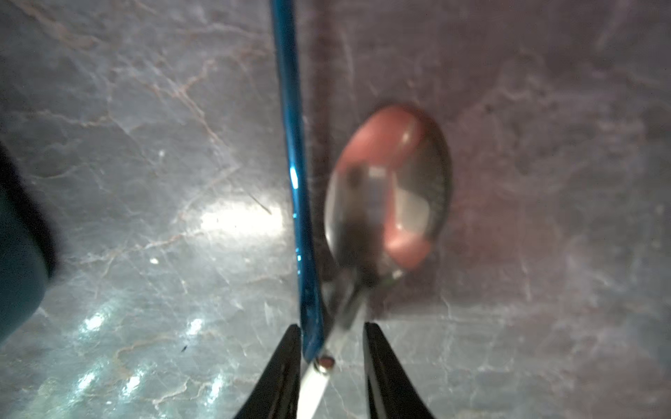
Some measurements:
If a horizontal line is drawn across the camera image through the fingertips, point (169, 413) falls below it.
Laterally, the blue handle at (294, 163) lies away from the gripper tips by 0.012 metres left.
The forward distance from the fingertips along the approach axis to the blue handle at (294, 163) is 0.009 metres.
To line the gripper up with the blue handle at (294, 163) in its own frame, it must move 0.066 metres up.
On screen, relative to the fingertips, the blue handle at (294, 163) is higher.
